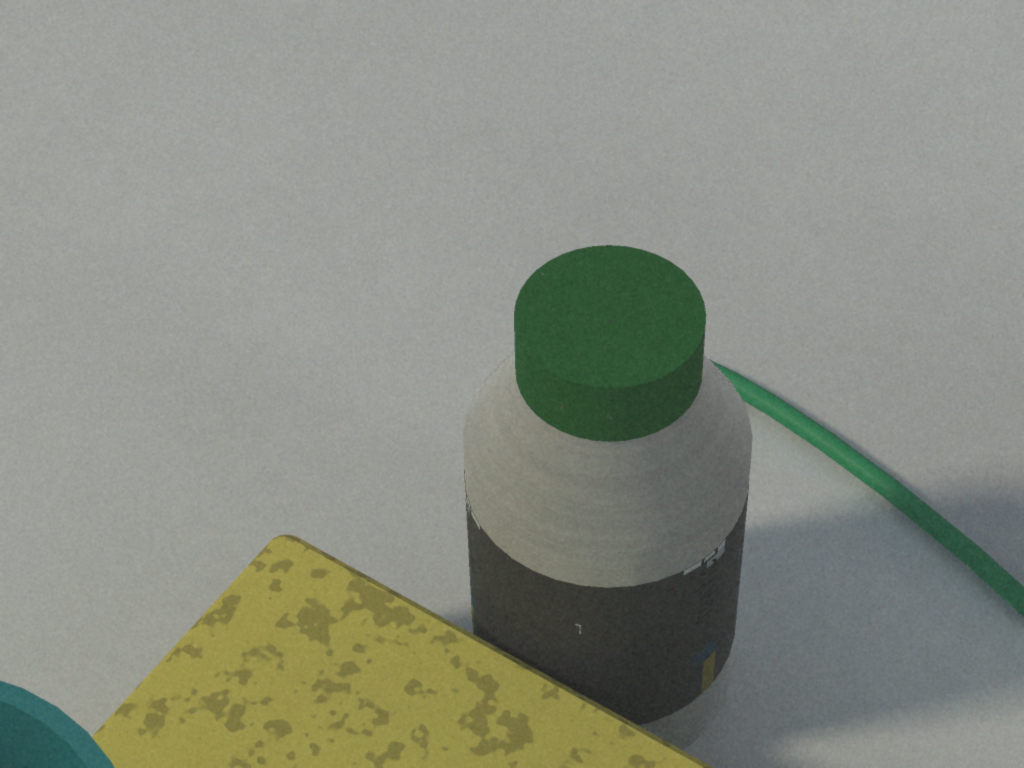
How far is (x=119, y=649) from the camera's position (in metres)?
0.442

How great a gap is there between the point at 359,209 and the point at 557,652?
15.3cm

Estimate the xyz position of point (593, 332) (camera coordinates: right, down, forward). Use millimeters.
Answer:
(13, -8, 362)

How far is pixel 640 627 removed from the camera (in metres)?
0.388

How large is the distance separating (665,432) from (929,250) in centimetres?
15.8

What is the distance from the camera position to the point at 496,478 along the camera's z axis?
14.83 inches

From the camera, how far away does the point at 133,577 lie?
0.453 meters

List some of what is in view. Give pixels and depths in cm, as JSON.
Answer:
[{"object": "bottle", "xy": [611, 491], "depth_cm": 36.8}]

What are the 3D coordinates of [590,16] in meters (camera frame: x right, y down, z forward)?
(0.019, -0.088, 0.557)

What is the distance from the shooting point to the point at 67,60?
551 millimetres

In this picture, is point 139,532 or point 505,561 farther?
point 139,532

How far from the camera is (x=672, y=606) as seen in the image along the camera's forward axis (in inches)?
15.23

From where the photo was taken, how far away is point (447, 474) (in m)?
0.468

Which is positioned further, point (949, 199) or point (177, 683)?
point (949, 199)

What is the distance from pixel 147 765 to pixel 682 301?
11.6 centimetres

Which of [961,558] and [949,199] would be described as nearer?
[961,558]

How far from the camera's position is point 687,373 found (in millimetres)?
361

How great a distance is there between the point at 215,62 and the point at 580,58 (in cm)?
8.6
